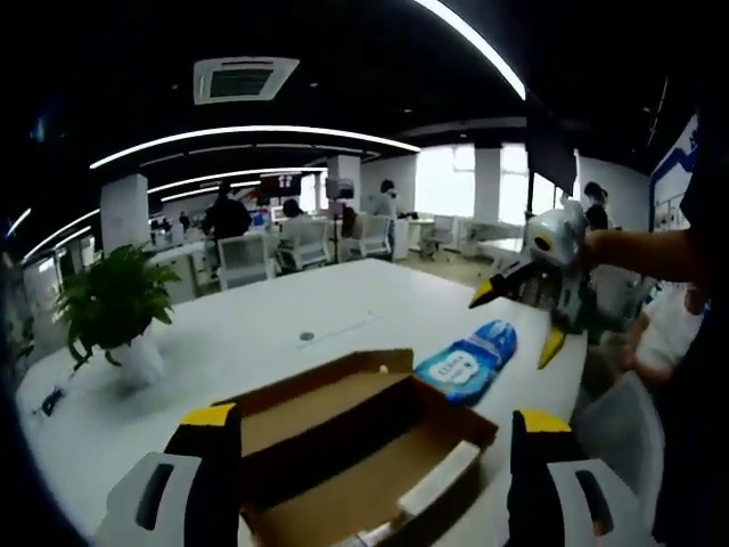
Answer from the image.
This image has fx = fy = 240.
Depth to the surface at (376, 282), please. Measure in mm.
~1010 millimeters
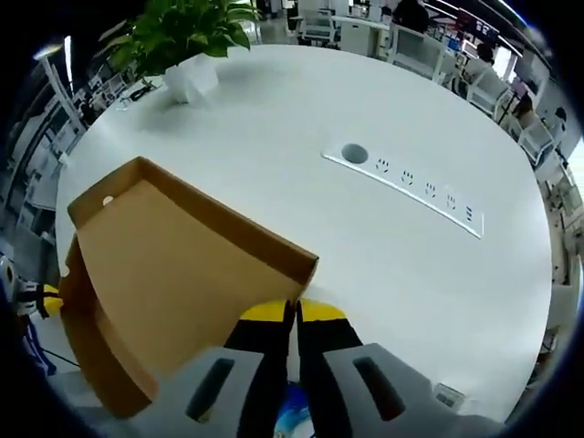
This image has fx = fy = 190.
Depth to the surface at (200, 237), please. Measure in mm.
~204 millimeters
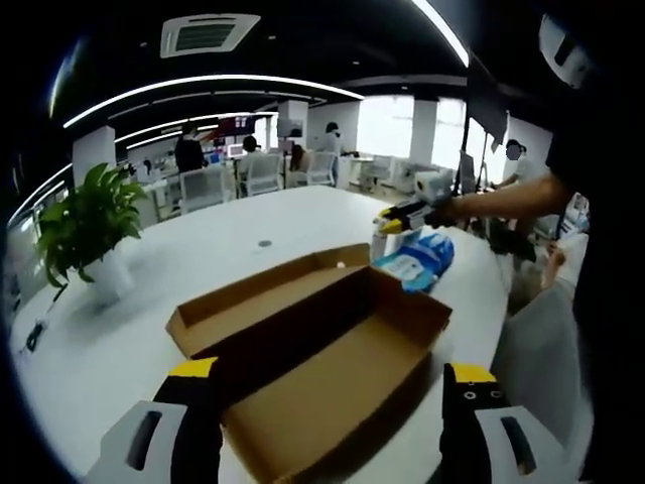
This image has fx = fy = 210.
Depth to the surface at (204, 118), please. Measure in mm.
~4261 millimeters
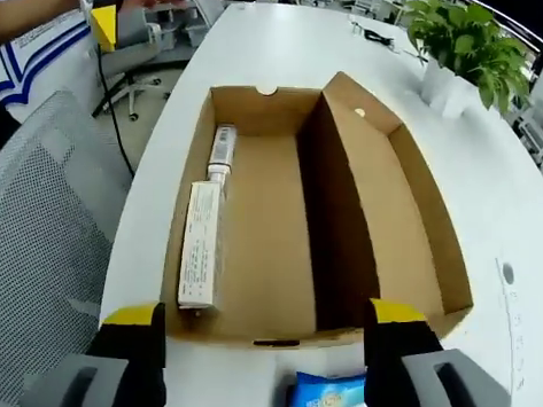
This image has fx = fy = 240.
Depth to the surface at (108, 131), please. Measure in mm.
~1469 millimeters
